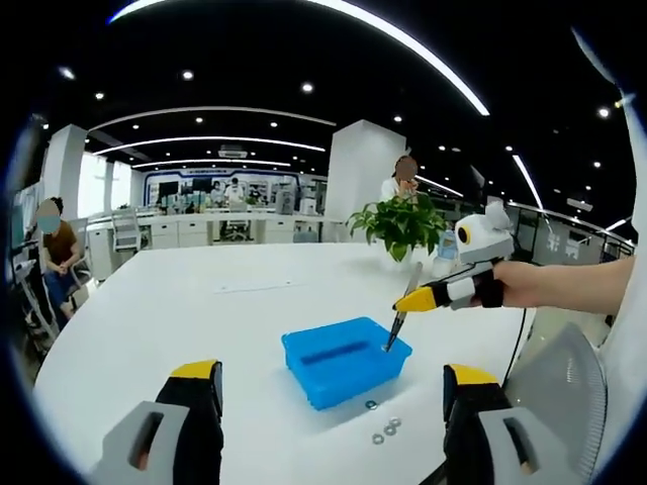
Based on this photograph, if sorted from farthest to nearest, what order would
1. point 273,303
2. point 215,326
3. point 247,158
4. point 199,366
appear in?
point 247,158
point 273,303
point 215,326
point 199,366

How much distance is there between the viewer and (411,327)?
0.449 m

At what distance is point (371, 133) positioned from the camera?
277.3 centimetres

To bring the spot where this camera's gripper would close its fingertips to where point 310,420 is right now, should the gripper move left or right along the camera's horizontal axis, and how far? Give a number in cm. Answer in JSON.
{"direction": "left", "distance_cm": 3.4}

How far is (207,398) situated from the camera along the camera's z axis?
6.2 centimetres

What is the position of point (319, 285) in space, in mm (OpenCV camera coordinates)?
(-48, 71, 642)

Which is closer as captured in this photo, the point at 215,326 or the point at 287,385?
the point at 287,385

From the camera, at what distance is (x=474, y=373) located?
0.081 metres

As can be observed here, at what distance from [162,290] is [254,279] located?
0.970 ft

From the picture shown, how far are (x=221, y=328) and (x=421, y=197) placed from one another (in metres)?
0.786

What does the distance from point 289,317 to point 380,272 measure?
488mm

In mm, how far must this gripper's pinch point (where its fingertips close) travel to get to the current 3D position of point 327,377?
204

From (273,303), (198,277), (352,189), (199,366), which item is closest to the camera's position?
(199,366)

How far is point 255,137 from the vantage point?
13.048 ft

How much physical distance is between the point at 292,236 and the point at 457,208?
13.959 feet

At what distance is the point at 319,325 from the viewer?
0.432 m

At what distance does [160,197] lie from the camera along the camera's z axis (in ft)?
11.652

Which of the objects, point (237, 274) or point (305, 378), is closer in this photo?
point (305, 378)

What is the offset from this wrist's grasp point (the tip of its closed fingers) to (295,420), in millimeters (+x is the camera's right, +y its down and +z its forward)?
(-53, 136, 89)

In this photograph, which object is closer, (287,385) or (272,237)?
(287,385)

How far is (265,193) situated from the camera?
4931 millimetres

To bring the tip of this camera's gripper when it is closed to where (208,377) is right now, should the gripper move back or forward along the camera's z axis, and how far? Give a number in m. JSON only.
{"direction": "back", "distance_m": 0.040}

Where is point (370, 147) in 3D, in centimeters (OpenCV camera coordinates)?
(51.8, -171.7, 282.3)

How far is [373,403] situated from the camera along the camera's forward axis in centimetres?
24.2

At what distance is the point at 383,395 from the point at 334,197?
11.116 ft

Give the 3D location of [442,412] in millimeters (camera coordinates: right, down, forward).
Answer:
(149, 212, 216)

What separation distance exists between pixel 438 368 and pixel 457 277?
0.194 meters
